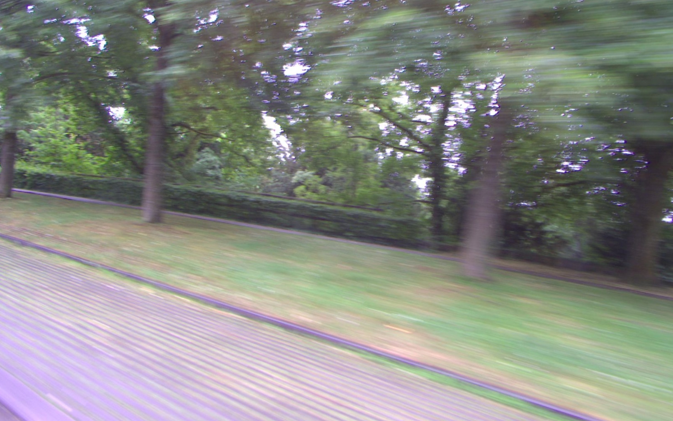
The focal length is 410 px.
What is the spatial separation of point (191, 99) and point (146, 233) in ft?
19.4

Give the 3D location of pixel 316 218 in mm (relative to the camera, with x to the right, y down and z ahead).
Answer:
(-757, 300, 15435)

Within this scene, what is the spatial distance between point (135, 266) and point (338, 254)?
401 cm

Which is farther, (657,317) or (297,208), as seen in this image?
(297,208)

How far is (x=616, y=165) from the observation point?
16360mm

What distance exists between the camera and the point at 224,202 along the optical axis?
17.8 meters

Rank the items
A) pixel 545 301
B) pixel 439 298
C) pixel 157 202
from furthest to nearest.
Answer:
pixel 157 202 → pixel 545 301 → pixel 439 298

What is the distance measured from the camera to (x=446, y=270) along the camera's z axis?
27.3 ft

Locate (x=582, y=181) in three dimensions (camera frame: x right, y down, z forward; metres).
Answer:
(9.90, -1.12, 16.46)

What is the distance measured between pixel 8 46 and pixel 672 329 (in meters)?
11.5

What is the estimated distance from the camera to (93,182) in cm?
1856

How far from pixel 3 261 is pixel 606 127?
28.3ft

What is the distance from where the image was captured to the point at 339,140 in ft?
72.9

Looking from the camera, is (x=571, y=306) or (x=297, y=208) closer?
(x=571, y=306)

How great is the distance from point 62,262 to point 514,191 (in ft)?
65.4

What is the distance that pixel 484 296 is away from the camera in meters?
6.44

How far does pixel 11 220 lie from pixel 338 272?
28.9 feet

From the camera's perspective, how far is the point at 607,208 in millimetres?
16956

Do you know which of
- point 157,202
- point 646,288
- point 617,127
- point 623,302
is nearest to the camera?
point 617,127

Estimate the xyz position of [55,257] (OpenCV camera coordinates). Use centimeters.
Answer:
(-499, 80, 726)

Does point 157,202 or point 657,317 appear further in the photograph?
point 157,202

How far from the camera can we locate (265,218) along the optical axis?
51.7 ft

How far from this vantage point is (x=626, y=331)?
5.38 meters
